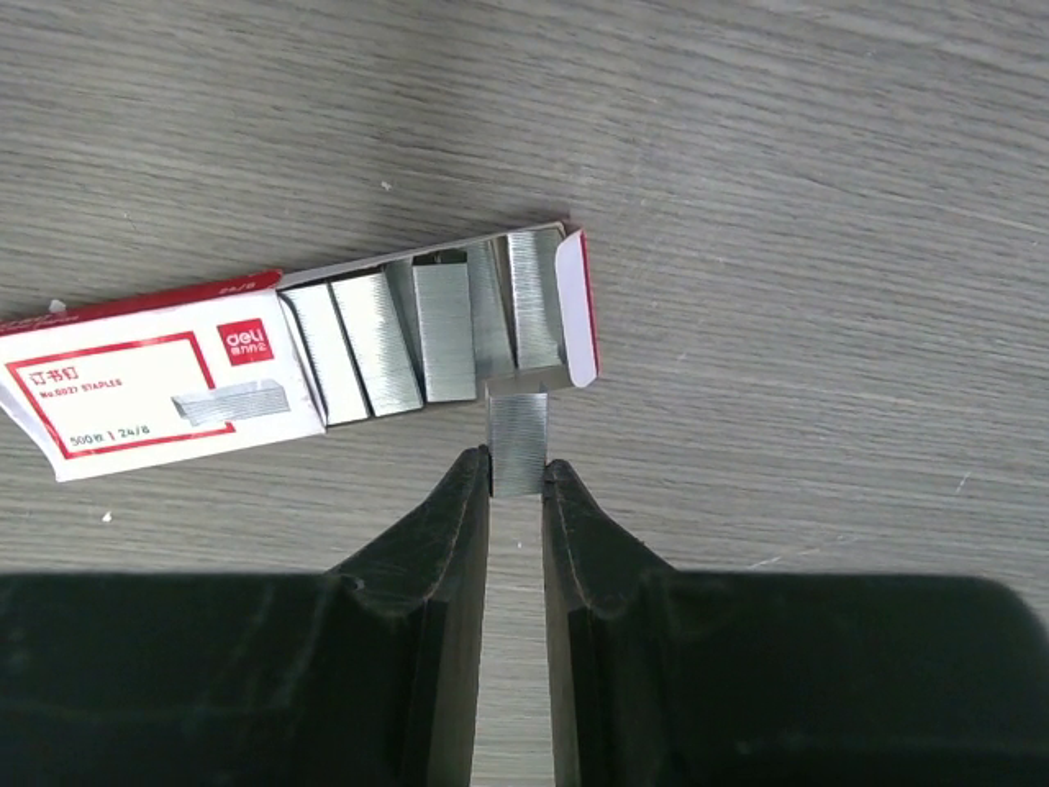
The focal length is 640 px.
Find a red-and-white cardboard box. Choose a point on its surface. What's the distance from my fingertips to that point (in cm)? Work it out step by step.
Where the fingertips would meet: at (514, 470), depth ≈ 14.9 cm
Red-and-white cardboard box: at (104, 384), depth ≈ 14.5 cm
Ahead = object depth - fingertip depth = 14.5 - 14.9 = -0.4 cm
Right of the fingertips ≈ -9.3 cm
Down from the fingertips ≈ -2.0 cm
Distance = √(ahead² + right² + down²) = √((-0.4)² + (-9.3)² + (-2.0)²) = 9.5 cm
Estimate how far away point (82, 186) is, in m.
0.134
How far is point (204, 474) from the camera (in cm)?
17.3
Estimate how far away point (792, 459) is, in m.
0.191
